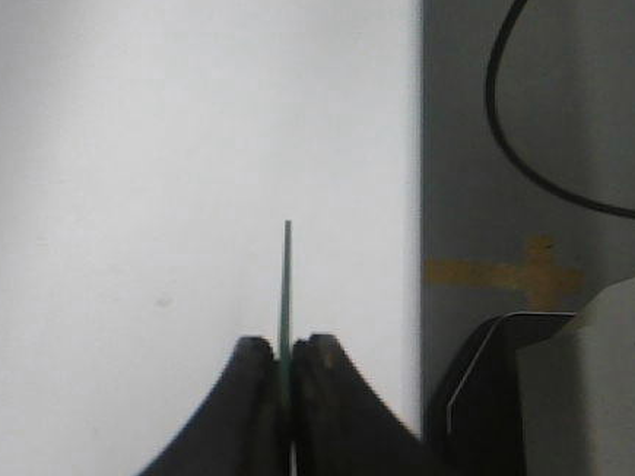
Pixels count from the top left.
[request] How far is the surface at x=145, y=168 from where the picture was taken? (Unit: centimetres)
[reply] 34.3 centimetres.
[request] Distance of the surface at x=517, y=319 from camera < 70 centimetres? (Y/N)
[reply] N.
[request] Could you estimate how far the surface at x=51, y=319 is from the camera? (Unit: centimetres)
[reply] 31.2 centimetres.
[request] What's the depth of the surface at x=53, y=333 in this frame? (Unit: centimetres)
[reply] 30.9 centimetres.
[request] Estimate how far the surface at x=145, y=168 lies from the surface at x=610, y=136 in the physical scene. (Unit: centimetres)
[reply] 106.7 centimetres.
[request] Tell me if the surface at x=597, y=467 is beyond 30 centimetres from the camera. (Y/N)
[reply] Y.
